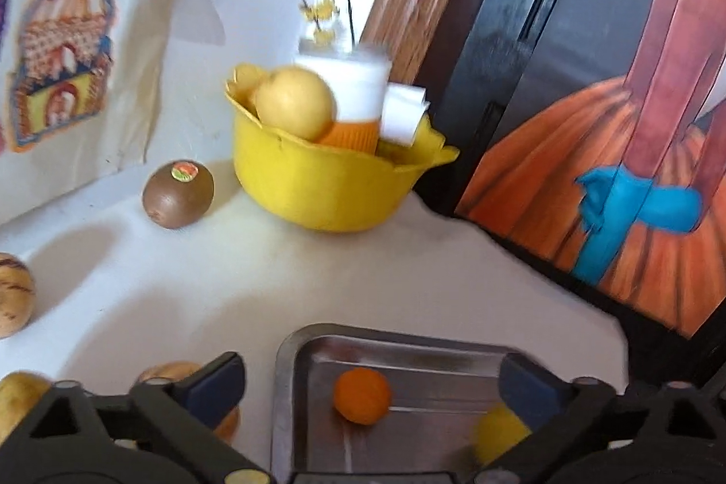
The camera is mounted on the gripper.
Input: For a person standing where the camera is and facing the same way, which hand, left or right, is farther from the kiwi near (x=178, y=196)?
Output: Right.
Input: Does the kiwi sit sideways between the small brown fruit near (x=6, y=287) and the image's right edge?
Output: Yes.
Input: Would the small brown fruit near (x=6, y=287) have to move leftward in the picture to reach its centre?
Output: No.
